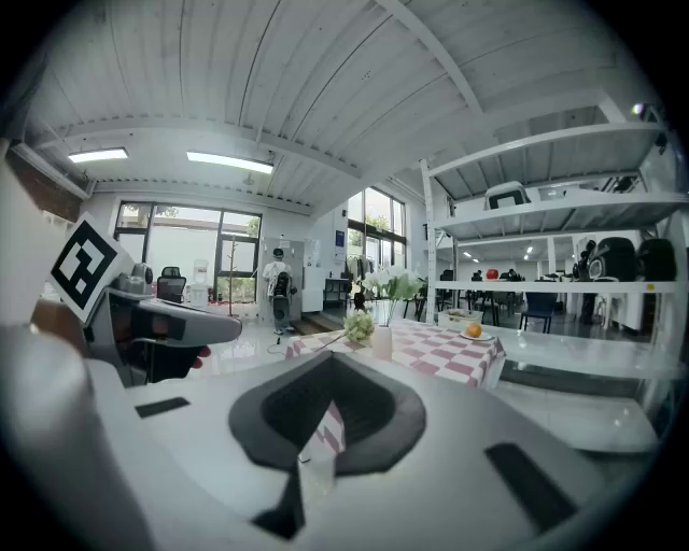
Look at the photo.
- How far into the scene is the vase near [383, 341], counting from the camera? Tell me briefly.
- It's about 0.42m away.
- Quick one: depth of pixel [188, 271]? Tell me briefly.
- I'd say 2.75m.
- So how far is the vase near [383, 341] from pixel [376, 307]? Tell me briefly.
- Somewhere around 4.08m.
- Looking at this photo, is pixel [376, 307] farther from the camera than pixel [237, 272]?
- yes
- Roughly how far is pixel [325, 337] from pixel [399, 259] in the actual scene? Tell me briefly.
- I'd say 5.77m.
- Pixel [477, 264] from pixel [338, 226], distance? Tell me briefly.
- My estimate is 5.17m.
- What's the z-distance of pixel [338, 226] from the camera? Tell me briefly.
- The camera is 4.34m from pixel [338, 226].
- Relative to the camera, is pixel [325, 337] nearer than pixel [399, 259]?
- yes
